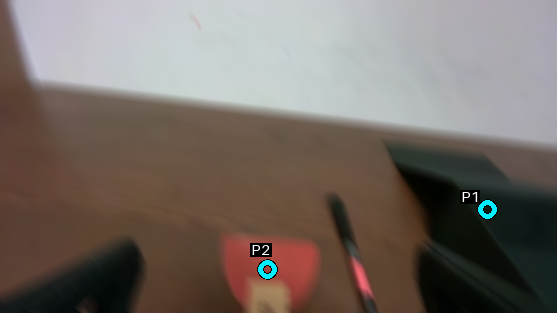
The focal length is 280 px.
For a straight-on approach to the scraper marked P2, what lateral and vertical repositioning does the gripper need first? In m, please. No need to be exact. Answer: left: 0.01 metres, down: 0.14 metres
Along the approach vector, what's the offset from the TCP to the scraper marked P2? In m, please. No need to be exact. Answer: about 0.12 metres
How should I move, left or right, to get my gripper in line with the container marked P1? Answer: right
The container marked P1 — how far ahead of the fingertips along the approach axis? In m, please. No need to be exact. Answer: about 0.18 metres
